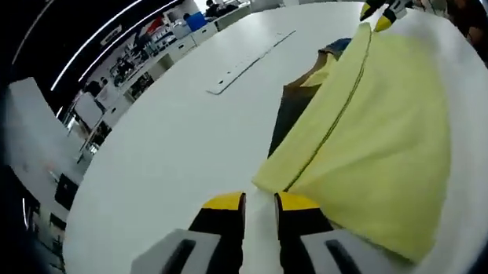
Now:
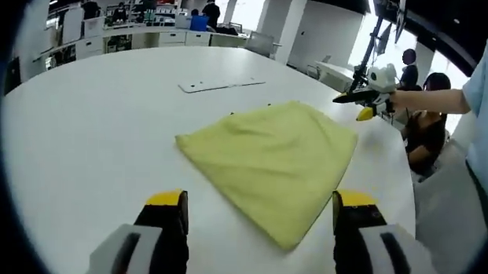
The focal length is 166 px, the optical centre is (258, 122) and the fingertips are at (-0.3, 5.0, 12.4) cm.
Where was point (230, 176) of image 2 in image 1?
[330, 189]
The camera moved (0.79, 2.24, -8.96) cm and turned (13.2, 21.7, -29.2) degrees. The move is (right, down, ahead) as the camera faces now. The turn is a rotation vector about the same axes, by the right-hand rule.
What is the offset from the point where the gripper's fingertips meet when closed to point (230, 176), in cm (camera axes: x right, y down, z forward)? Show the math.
Match in image 1: (330, 189)
Lens distortion: too large to triangulate
Depth ~ 19.0 cm
Right of the camera ~ -3.3 cm
Down from the camera ~ 6.4 cm
From the fingertips = (right, down, depth) - fingertips = (-3.3, 6.4, 19.0) - (-0.3, 5.0, 12.4) = (-3.0, 1.4, 6.6) cm
Between the fingers? no
